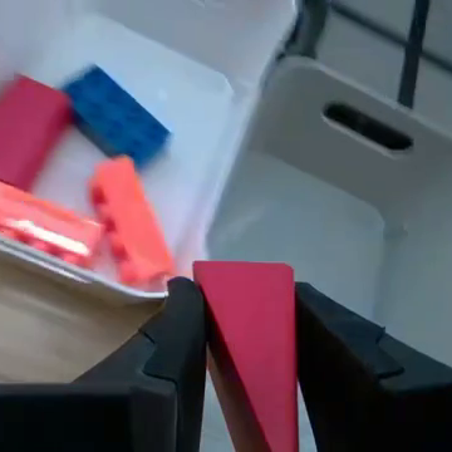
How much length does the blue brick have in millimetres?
66

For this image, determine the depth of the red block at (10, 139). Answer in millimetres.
214

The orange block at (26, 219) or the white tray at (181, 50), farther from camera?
white tray

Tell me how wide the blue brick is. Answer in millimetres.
36

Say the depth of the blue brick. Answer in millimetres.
241

